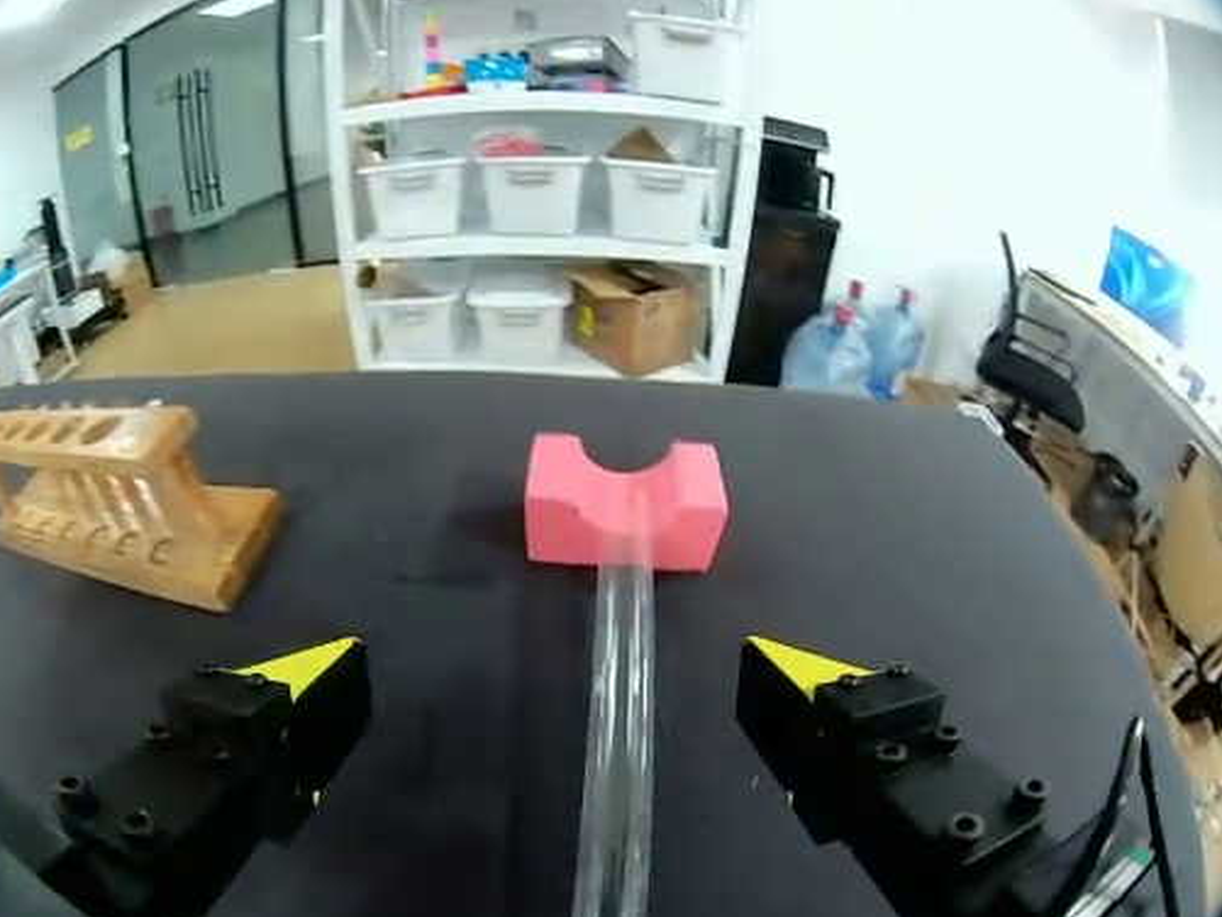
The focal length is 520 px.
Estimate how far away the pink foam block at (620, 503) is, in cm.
20.3
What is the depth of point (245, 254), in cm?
299.5
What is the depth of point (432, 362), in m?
1.59
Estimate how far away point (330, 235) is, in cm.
297.2
